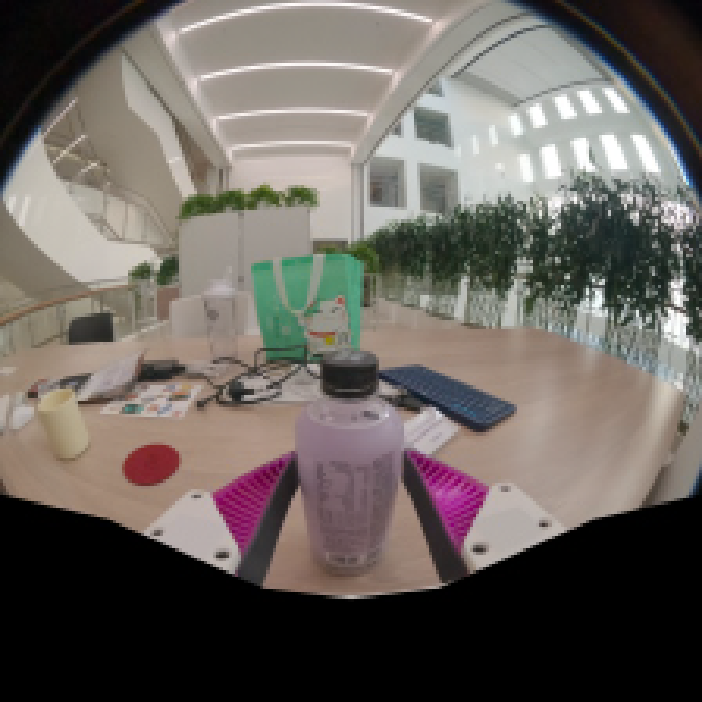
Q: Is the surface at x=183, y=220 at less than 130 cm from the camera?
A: No
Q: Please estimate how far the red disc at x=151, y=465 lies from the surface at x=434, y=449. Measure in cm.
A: Around 36.9 cm
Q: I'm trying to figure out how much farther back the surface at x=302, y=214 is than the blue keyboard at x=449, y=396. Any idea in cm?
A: Around 237.2 cm
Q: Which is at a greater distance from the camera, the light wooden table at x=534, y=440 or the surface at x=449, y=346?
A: The surface at x=449, y=346
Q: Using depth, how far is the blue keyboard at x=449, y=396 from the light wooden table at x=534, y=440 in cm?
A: Around 18.0 cm
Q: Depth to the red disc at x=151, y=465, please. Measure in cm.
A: Around 25.4 cm
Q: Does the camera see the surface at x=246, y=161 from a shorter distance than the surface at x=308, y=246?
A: No
